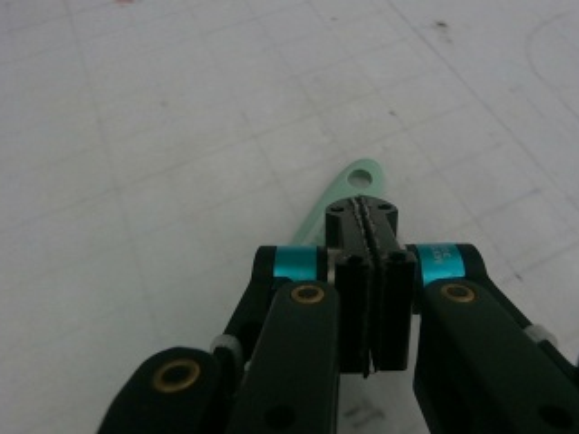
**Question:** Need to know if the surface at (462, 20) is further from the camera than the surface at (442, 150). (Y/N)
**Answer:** Y

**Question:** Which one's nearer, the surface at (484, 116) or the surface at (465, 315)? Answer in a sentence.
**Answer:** Comparing the surface at (484, 116) and the surface at (465, 315), the smaller distance from the camera belongs to the surface at (465, 315).

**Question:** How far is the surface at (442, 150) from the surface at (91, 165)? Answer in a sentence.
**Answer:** The vector from the surface at (442, 150) to the surface at (91, 165) has a length of 11.9 cm.

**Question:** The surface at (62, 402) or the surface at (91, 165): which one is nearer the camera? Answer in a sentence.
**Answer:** Of the two, the surface at (62, 402) and the surface at (91, 165), the one nearest the camera is the surface at (62, 402).

